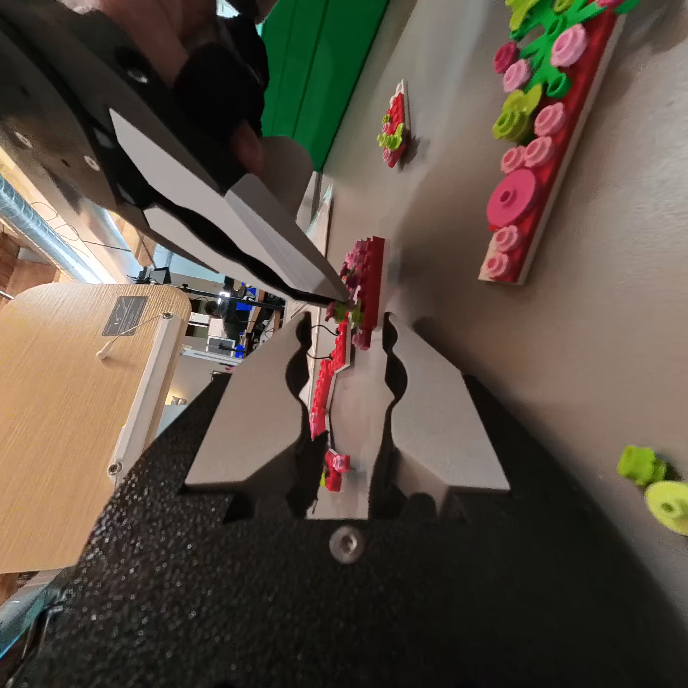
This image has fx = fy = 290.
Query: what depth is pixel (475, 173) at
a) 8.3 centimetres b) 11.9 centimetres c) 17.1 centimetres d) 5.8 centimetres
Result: b
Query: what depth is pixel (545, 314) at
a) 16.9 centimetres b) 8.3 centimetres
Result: b
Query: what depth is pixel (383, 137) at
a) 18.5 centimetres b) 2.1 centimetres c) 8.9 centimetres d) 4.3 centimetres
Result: a
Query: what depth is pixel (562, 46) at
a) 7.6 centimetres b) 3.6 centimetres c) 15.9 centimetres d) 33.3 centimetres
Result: a
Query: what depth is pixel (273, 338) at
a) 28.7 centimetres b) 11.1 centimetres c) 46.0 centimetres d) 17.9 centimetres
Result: b
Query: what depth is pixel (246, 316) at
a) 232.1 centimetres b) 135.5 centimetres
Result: a
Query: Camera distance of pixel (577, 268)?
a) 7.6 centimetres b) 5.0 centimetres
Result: a
